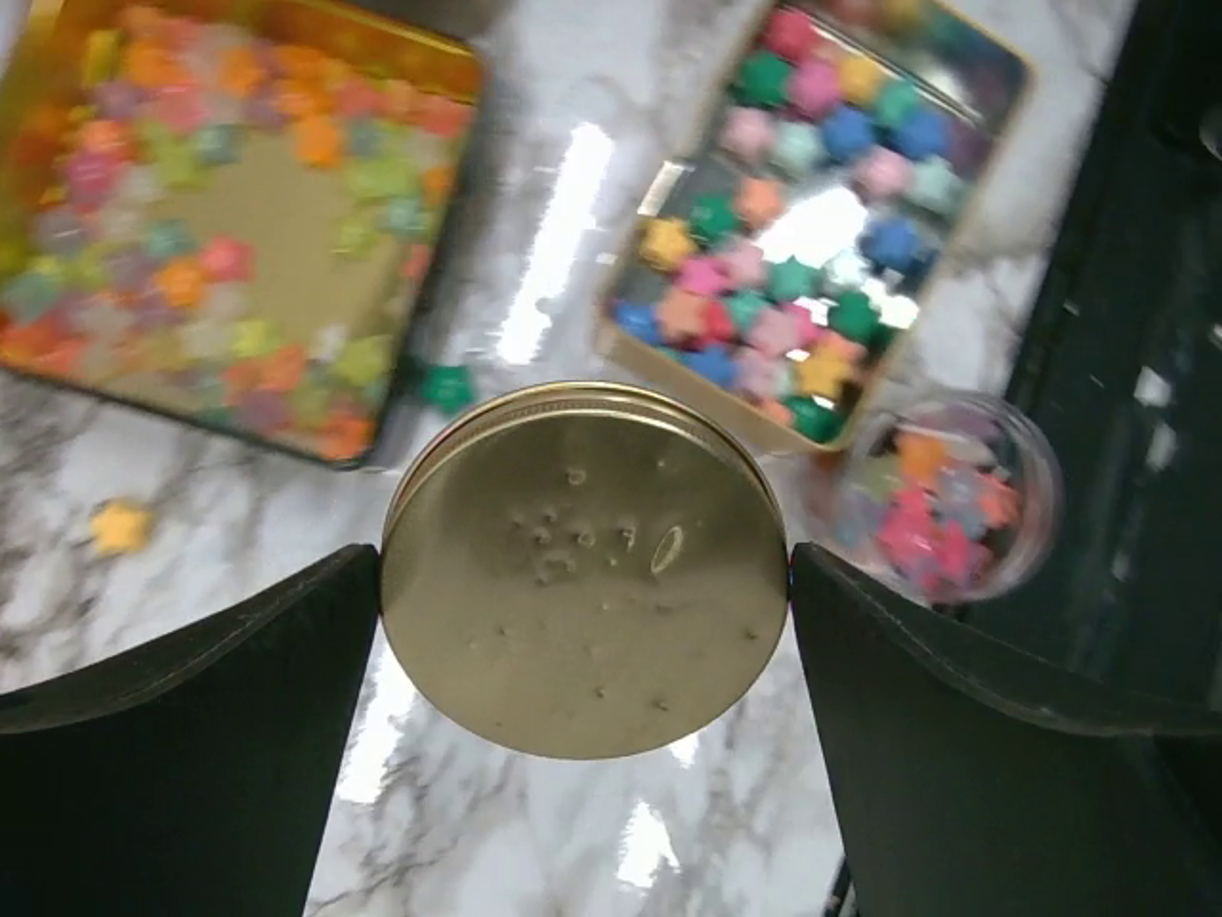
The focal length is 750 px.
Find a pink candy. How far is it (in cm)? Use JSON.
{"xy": [812, 85], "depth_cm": 33.2}
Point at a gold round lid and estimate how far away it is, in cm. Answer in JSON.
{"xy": [587, 568], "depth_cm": 13.8}
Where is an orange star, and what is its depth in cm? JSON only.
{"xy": [757, 201], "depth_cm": 32.4}
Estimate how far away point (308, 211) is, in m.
0.322
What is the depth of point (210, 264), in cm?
31.5
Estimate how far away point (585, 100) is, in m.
0.341
